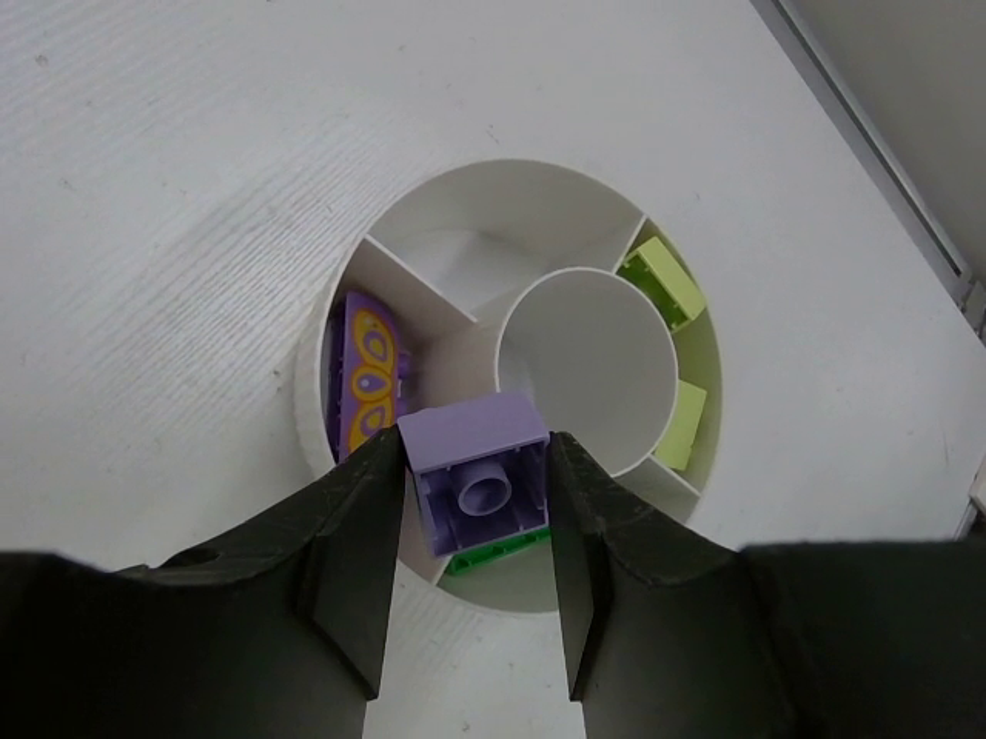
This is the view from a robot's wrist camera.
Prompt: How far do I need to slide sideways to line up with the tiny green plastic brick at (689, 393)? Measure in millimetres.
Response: right by 77 millimetres

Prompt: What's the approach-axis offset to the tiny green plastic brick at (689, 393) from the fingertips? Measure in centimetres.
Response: 5.3 centimetres

